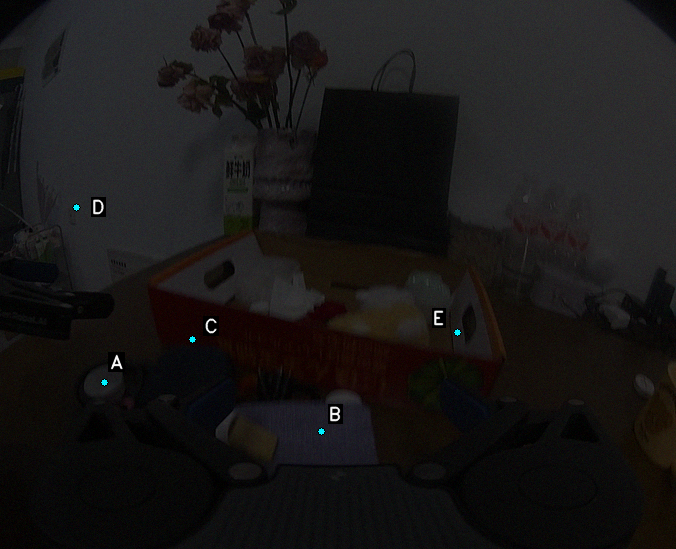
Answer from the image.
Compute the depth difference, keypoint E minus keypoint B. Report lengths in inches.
Keypoint E sits deeper in the scene than keypoint B, by 5.2 inches.
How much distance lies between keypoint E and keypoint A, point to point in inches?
The 3D distance between keypoint E and keypoint A comes to 14.7 inches.
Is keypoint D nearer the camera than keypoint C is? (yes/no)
No.
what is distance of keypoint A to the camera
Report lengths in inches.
The estimated depth of keypoint A from the camera is 8.4 inches.
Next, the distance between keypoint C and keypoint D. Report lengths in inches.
As the crow flies, keypoint C to keypoint D is 57.6 inches.
